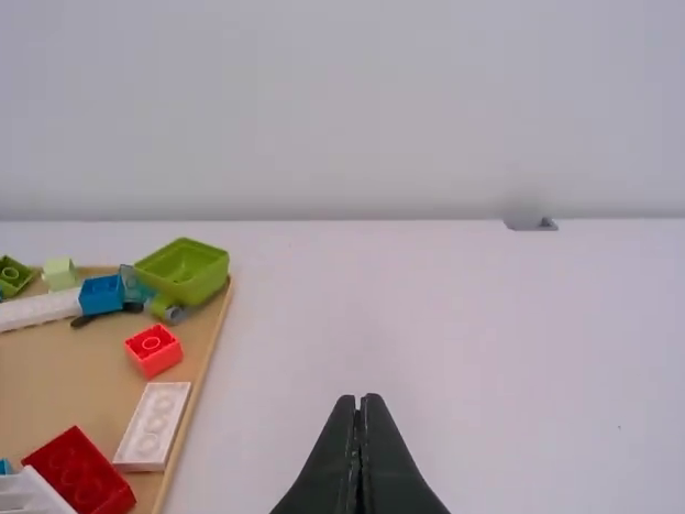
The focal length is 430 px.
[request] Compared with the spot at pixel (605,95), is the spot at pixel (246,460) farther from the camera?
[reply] no
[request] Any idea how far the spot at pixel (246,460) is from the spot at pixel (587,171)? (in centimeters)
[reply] 54.3 cm
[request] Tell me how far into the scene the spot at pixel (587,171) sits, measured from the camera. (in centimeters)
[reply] 56.3 cm
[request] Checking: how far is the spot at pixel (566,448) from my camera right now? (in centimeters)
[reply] 28.6 cm
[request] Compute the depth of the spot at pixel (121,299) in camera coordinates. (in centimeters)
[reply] 39.6 cm
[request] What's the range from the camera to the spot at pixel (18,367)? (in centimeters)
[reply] 35.0 cm
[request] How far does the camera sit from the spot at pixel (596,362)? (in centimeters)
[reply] 35.0 cm
